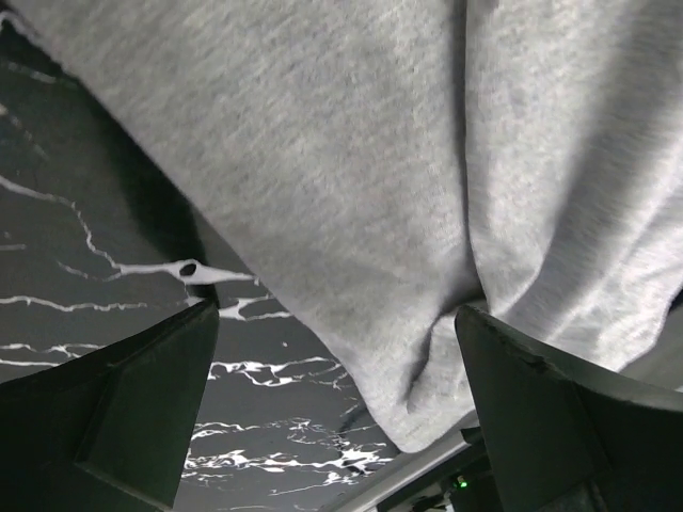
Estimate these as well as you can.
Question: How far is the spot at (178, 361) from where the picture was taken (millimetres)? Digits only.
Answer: 113

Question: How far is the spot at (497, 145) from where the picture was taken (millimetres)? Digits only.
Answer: 122

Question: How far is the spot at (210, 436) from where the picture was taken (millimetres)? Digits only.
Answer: 220

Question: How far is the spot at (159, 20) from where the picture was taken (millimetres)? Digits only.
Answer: 87

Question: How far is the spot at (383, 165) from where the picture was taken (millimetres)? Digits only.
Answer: 124

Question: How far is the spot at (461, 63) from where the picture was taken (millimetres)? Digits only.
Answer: 108

